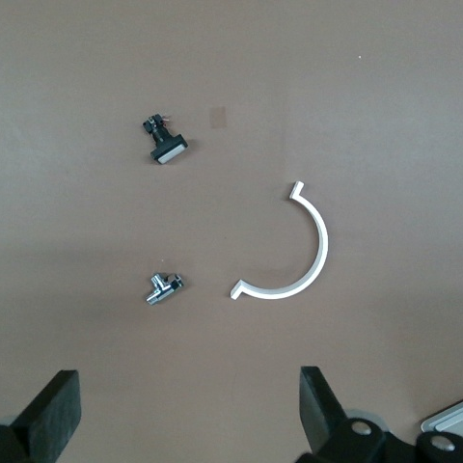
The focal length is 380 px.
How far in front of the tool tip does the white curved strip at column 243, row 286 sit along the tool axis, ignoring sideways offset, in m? 0.381 m ahead.
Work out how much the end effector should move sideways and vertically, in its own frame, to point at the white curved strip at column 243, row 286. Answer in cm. To line the gripper up with the white curved strip at column 243, row 286 in its own frame, it should move 5.1 cm right and 4.6 cm down.
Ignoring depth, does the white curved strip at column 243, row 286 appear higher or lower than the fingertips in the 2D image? The white curved strip at column 243, row 286 is higher in the 2D image.
